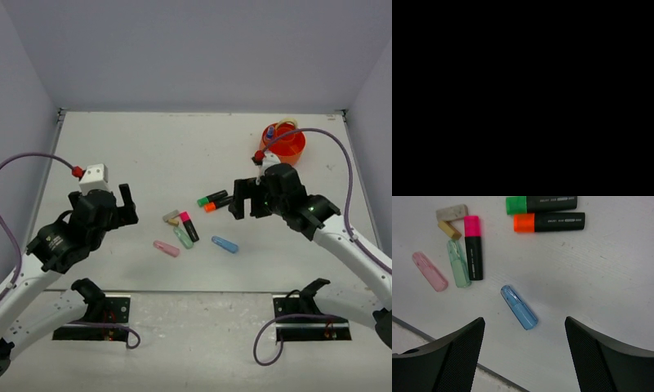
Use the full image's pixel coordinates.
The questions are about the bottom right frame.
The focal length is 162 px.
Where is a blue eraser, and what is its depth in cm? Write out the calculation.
Pixel: (519, 307)
Edges: (502, 286), (533, 327)
Apparent size = sqrt((533 - 502)^2 + (327 - 286)^2) = 51 px
Physical size ≈ 8.4 cm
Distance from the camera = focal length * physical size / apparent size = 162 * 8.4 / 51 = 26.7 cm
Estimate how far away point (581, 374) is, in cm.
10.5
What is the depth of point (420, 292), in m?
0.315
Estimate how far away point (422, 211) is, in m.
0.284
